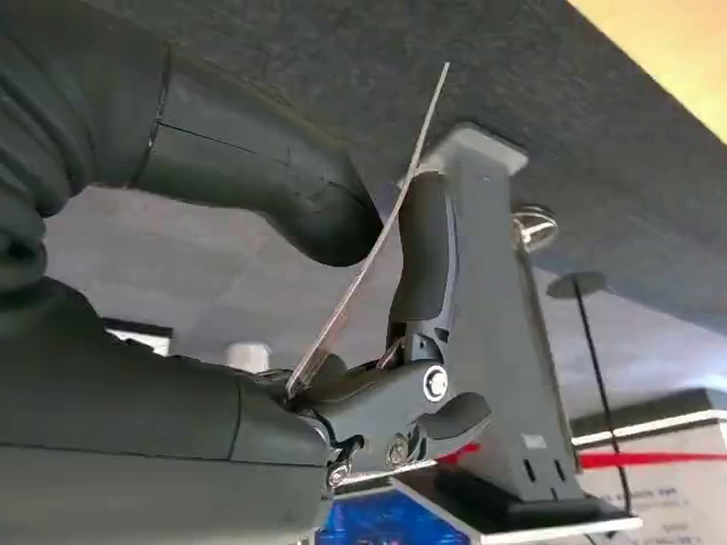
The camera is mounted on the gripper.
In terms of distance to the camera, between the spot at [127, 198] and the spot at [317, 74] the larger belongs to the spot at [127, 198].
The camera sees the spot at [464, 178] at a depth of 1.38 m.
The Euclidean distance from the spot at [127, 198] to the spot at [485, 41] measures 1.20 m.
The camera sees the spot at [690, 59] at a depth of 0.32 m.
From the camera's viewpoint, the closer of the spot at [258, 77] and the spot at [638, 170] is the spot at [258, 77].
